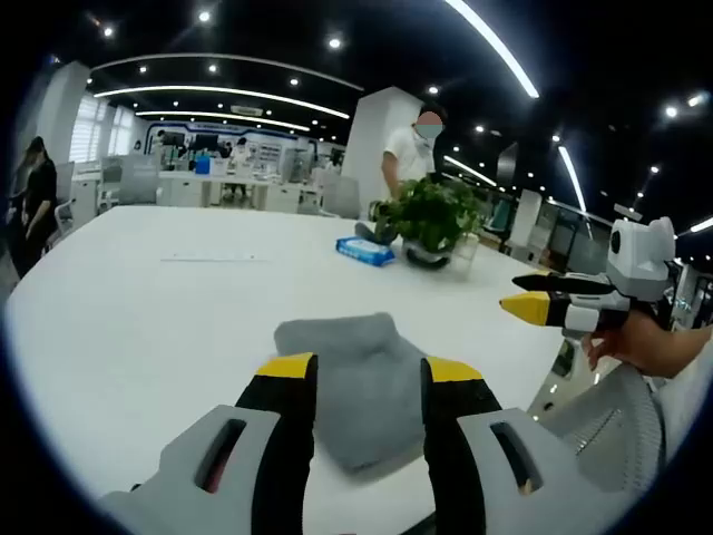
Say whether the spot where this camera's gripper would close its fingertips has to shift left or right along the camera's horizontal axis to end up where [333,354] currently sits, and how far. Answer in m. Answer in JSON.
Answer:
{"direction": "left", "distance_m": 0.036}

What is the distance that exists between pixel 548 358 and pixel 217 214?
1196mm

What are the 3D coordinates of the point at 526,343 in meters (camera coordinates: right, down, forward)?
(0.359, 0.191, 0.415)

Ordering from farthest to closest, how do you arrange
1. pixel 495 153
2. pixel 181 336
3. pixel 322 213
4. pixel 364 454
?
1. pixel 495 153
2. pixel 322 213
3. pixel 181 336
4. pixel 364 454

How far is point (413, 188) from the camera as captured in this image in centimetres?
76.1

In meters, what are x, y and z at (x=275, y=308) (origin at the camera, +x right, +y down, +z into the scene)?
(-0.151, 0.083, 0.370)

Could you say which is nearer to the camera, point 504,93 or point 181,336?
point 181,336

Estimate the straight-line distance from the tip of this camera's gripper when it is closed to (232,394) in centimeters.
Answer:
18.0

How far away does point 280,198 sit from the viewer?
2644 mm

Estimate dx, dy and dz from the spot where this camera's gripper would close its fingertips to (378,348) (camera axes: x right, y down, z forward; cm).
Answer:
(1.9, 6.7, 17.1)

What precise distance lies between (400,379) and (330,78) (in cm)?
453.3

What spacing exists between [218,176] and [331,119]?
13.596ft

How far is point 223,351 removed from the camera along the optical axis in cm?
24.2

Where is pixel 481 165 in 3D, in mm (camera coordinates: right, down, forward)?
(2736, -2194, 4793)

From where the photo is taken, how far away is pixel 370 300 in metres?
0.482

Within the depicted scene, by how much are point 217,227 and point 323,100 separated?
5.062 metres

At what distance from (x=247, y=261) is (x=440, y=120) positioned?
171.8cm

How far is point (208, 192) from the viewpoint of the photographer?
2542 millimetres

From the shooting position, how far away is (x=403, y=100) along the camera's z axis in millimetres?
3238

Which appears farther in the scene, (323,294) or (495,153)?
(495,153)

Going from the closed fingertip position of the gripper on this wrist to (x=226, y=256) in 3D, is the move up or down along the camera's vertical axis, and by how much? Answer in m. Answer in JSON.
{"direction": "up", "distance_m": 0.054}

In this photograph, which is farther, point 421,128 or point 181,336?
point 421,128

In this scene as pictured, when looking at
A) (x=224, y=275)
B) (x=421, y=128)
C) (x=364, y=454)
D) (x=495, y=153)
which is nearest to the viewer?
(x=364, y=454)

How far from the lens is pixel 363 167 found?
3733 millimetres

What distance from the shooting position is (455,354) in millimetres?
352

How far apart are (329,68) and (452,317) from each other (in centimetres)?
420.4

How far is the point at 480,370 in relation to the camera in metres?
0.318
